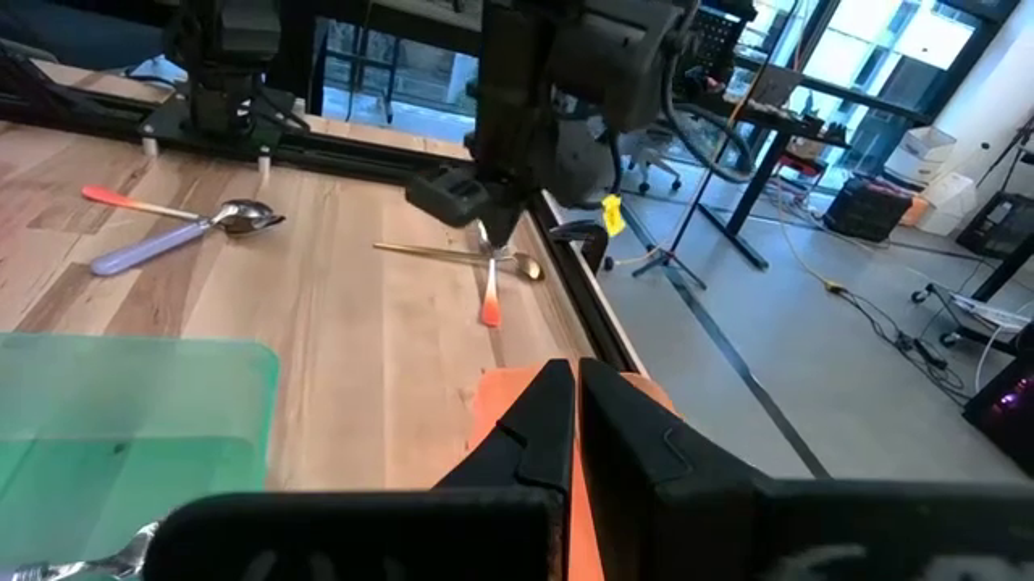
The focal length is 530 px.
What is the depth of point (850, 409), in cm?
210.1
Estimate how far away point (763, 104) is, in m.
2.570
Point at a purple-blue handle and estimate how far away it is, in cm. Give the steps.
Position in the image: (123, 259)
Endpoints: (92, 271), (210, 227)
Size in pixels = sqrt((210 - 92)^2 + (271 - 227)^2) = 126 px
Actual size: about 9.6 cm
Distance from the camera = focal length * actual size / size in pixels = 530 * 9.6 / 126 = 40.4 cm
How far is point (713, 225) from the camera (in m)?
3.388
